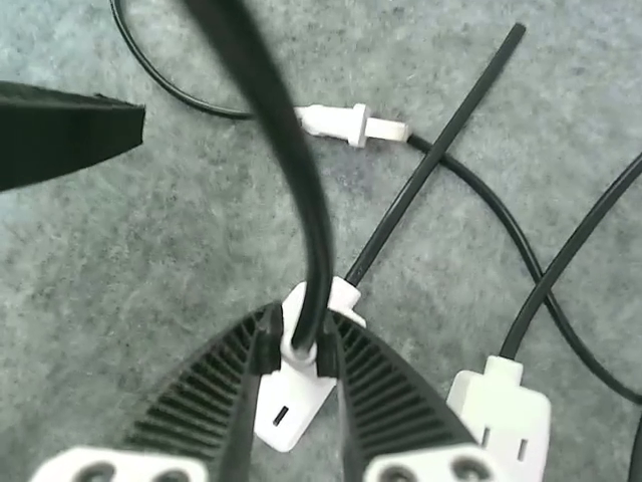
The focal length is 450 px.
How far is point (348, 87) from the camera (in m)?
0.174
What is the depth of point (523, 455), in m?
0.139
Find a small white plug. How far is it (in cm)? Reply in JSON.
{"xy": [353, 125], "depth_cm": 15.5}
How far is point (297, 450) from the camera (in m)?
0.163
